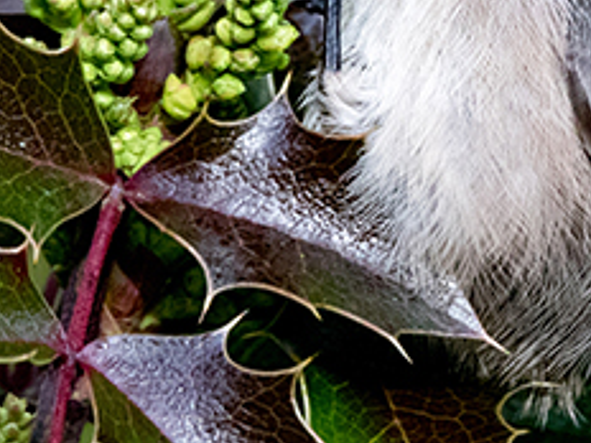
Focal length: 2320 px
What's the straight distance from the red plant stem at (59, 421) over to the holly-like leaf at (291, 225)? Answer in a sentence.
The segment joining the red plant stem at (59, 421) and the holly-like leaf at (291, 225) has a length of 1.0 inches.
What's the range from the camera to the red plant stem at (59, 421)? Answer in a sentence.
Judging by eye, the red plant stem at (59, 421) is 7.1 inches from the camera.
